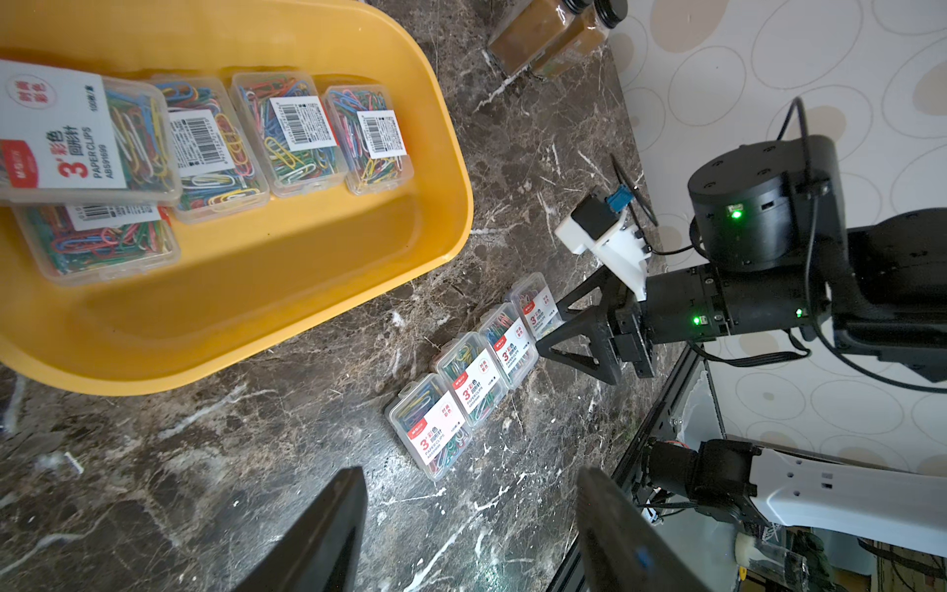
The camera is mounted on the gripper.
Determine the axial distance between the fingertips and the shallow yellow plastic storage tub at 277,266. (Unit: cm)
Around 14.9 centimeters forward.
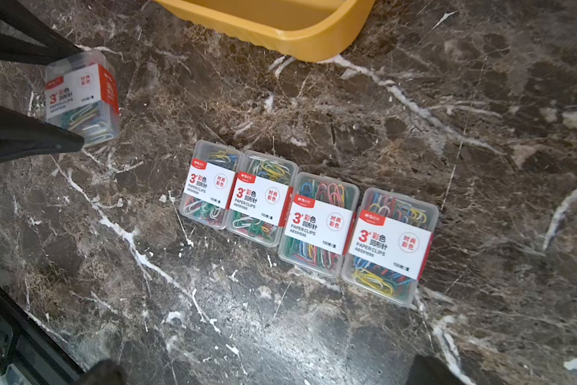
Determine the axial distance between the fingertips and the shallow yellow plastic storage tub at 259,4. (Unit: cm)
Around 28.2 centimeters forward.
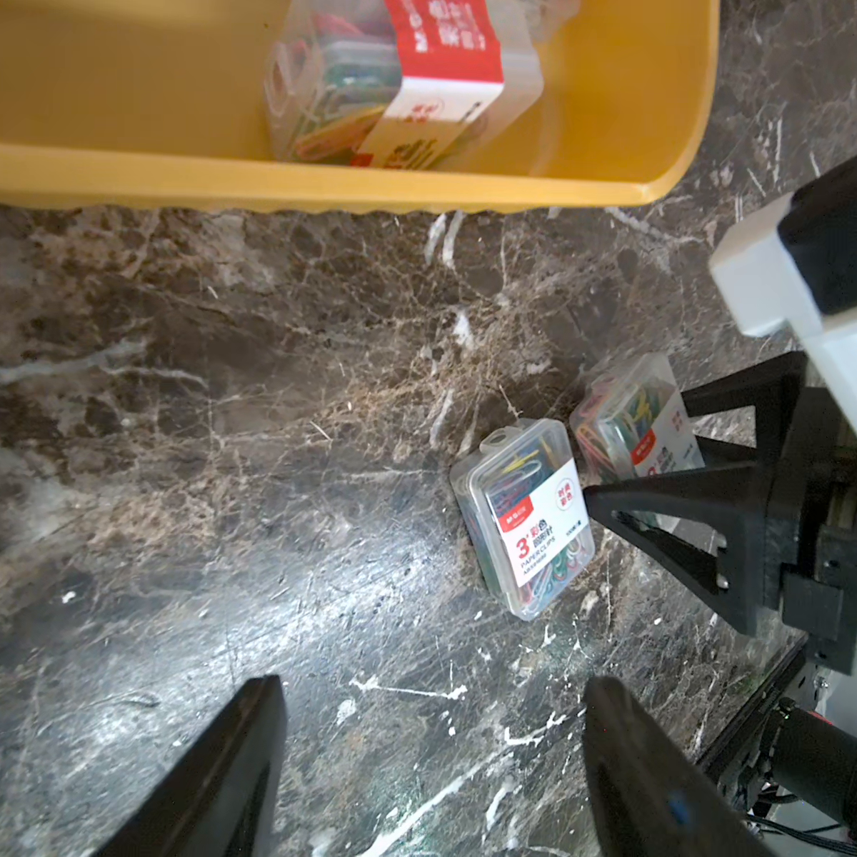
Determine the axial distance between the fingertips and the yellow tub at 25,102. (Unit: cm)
Around 7.2 centimeters forward.
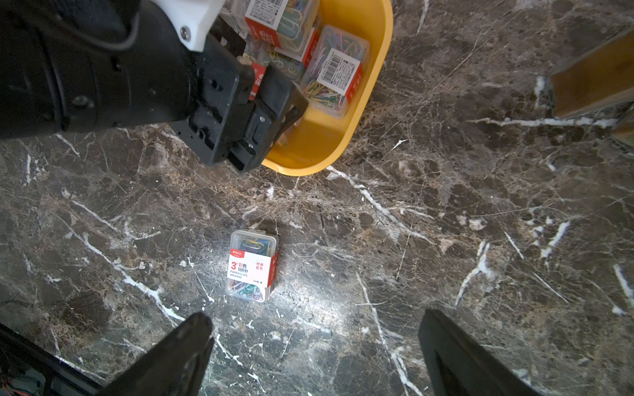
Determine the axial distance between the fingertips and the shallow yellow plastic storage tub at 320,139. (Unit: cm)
Around 18.3 centimeters forward.
